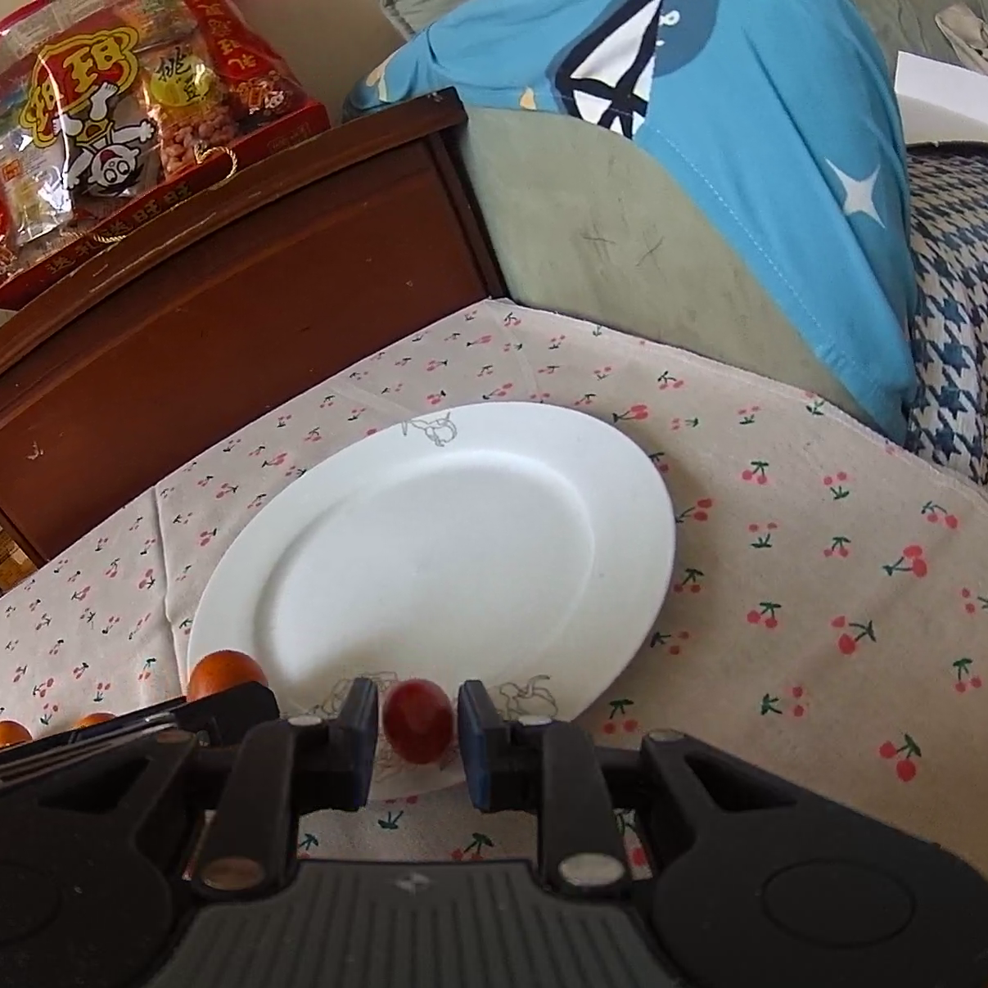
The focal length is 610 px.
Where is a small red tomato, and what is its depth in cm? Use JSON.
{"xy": [417, 710], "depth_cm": 13.6}
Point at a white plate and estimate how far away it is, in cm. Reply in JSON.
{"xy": [498, 544], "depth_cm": 23.9}
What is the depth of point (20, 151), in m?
0.425
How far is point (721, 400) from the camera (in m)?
0.242
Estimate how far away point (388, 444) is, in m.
0.309
